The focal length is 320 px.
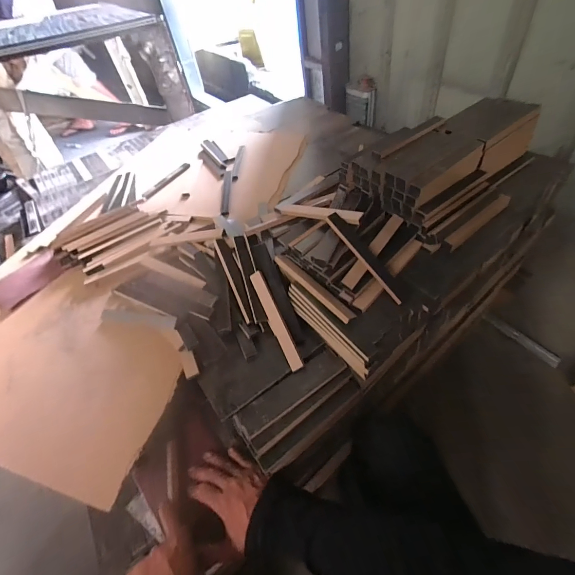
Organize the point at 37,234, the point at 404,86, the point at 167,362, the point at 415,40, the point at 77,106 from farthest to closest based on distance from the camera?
the point at 77,106
the point at 404,86
the point at 415,40
the point at 37,234
the point at 167,362

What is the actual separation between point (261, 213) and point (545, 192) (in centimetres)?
55.0

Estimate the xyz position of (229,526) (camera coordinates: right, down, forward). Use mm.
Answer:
(-73, 306, 449)

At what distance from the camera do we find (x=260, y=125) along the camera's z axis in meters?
1.091

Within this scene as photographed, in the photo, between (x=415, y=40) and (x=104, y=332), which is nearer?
(x=104, y=332)

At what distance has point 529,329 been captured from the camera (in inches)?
45.07

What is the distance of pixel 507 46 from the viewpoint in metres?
0.736

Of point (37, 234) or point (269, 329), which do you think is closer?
point (269, 329)

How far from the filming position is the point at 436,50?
2.925 ft

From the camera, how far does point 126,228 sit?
748mm

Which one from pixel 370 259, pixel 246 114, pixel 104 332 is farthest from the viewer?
pixel 246 114

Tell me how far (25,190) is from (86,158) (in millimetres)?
205

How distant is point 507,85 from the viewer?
2.578 ft

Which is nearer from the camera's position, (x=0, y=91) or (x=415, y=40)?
(x=415, y=40)

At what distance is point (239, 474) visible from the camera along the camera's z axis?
18.99 inches

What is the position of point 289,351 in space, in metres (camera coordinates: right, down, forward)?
(0.007, 0.096, 0.514)

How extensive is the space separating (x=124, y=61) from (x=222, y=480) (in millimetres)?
2755

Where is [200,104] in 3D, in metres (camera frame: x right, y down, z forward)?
(-0.687, -1.486, 2.510)

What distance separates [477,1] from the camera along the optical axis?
0.735m

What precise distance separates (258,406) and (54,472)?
0.282 meters

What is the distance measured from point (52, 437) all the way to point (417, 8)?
132.7cm

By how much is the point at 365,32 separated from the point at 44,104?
1301 millimetres

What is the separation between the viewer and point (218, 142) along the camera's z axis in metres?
1.030
